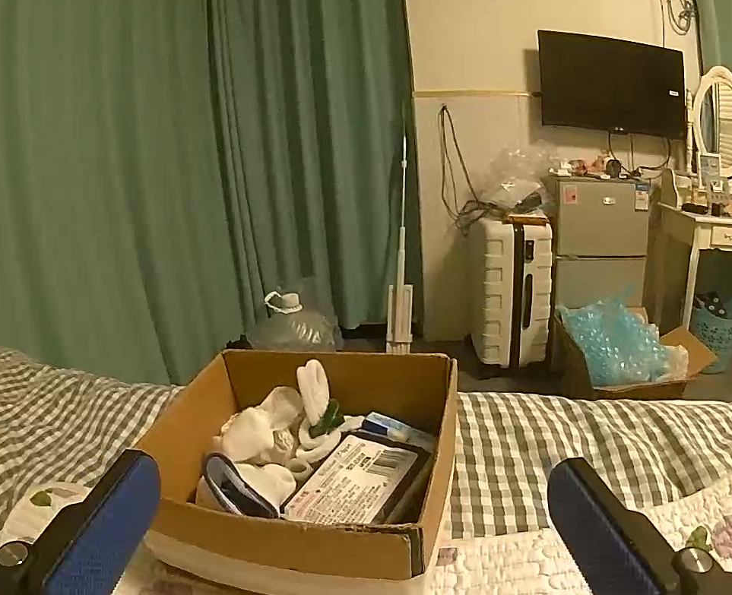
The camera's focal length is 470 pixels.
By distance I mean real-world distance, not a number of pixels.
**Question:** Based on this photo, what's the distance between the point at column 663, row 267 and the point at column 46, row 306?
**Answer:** 228.5 cm

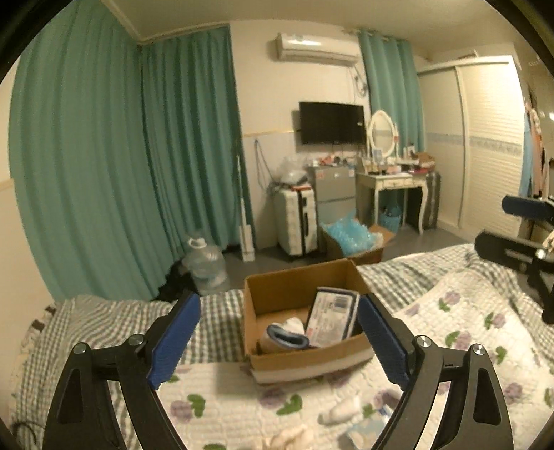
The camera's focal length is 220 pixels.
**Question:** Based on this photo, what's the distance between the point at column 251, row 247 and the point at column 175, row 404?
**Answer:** 184.3 cm

